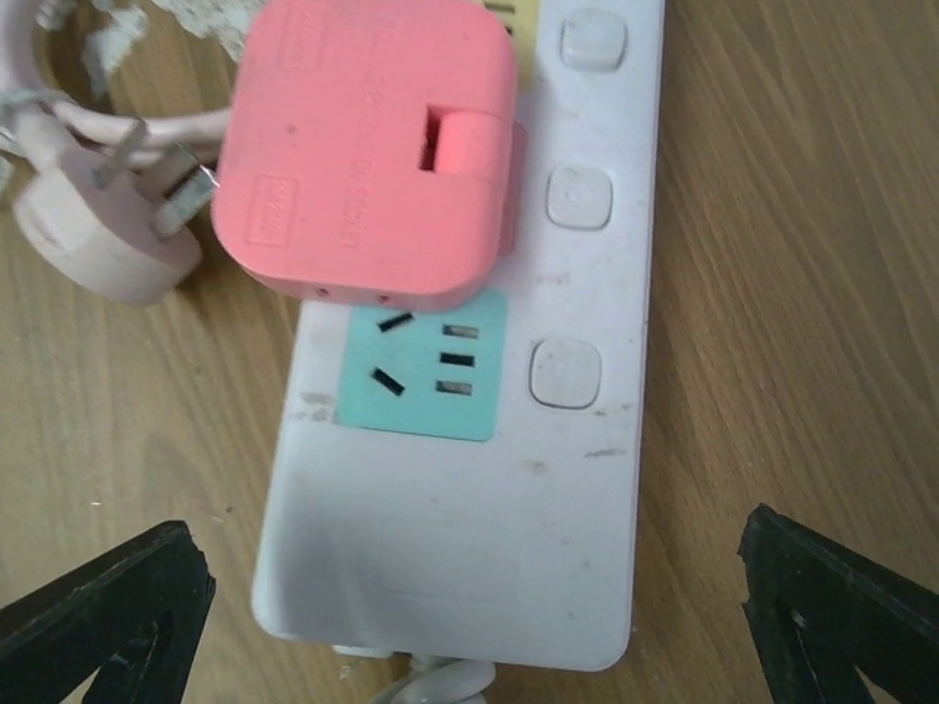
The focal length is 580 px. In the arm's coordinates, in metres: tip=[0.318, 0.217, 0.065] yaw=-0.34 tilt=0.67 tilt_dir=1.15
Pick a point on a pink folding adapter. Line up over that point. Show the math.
Pink folding adapter: at (367, 160)
Where the gripper would land: (467, 537)
Error right in the picture ≈ -0.021 m
Error up in the picture ≈ 0.073 m
Picture right, in the arm's axes = (cos(yaw), sin(yaw)) = (cos(-0.34), sin(-0.34)) = (0.943, -0.333)
Picture up, in the arm's axes = (-sin(yaw), cos(yaw)) = (0.333, 0.943)
Move = error right × picture right + error up × picture up = -0.021 × (0.943, -0.333) + 0.073 × (0.333, 0.943) = (0.005, 0.076) m
New position = tip + move = (0.318, 0.217) + (0.005, 0.076) = (0.323, 0.293) m
Distance to move = √(0.005² + 0.076²) = 0.076 m
Lined up before moving (within 0.02 m)? 0.076 ≥ 0.02, so no
